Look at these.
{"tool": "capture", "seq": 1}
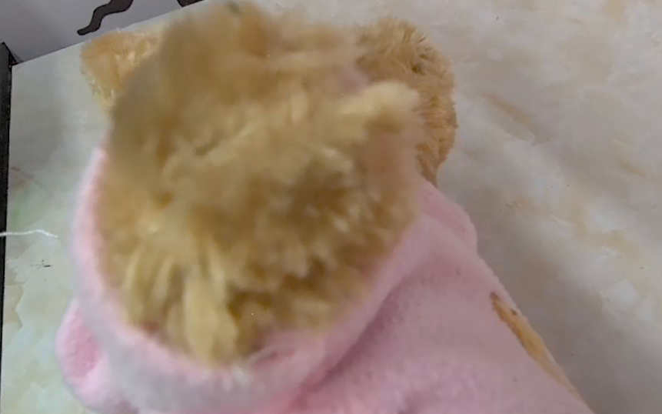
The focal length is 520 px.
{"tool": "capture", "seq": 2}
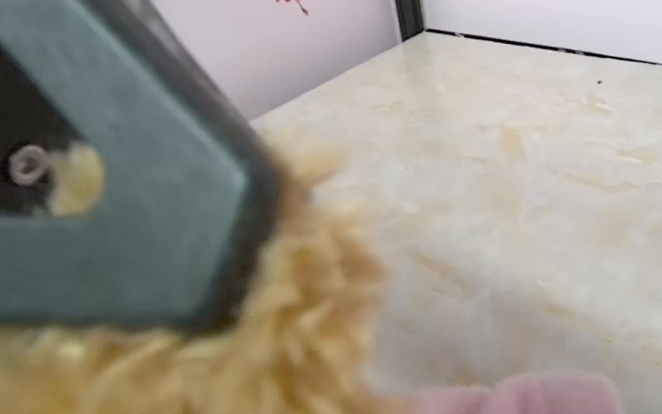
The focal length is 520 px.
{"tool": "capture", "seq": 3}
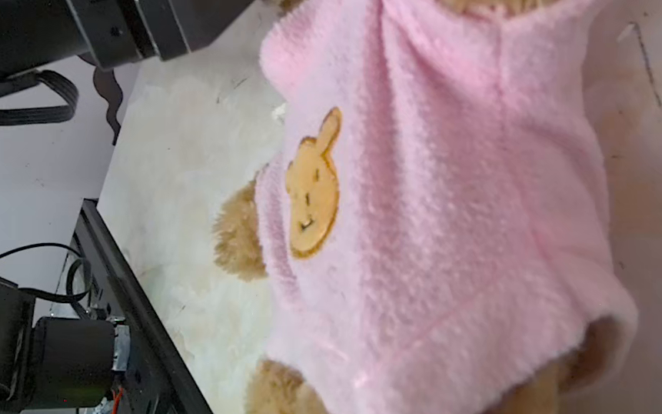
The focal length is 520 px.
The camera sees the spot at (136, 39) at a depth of 0.17 meters.
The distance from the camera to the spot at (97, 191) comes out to 0.71 meters.
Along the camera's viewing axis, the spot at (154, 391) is 0.37 meters out.
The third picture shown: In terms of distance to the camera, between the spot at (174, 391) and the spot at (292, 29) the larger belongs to the spot at (174, 391).
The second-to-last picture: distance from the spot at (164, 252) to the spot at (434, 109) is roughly 0.54 meters
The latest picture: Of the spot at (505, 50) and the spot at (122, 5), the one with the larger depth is the spot at (122, 5).
